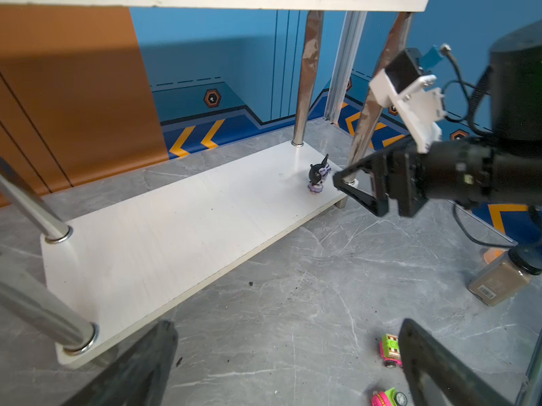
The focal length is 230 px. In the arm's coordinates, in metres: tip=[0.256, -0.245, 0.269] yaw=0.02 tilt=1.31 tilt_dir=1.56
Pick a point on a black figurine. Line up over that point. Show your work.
Black figurine: at (320, 170)
Going straight down, the gripper lands: below the picture
Gap right in the picture ≈ 0.081 m
Gap up in the picture ≈ 0.298 m
Picture right, in the arm's axes = (cos(yaw), sin(yaw)) = (cos(0.02), sin(0.02)) = (1.000, 0.020)
Picture up, in the arm's axes = (-sin(yaw), cos(yaw)) = (-0.020, 1.000)
Move = gap right * picture right + gap up * picture up = 0.081 * (1.000, 0.020) + 0.298 * (-0.020, 1.000) = (0.075, 0.300) m
Goal = tip + move = (0.256, -0.245) + (0.075, 0.300) = (0.331, 0.055) m
Length of the move = sqrt(0.075^2 + 0.300^2) = 0.309 m
Lined up before moving (within 0.02 m)? 0.309 >= 0.02, so no
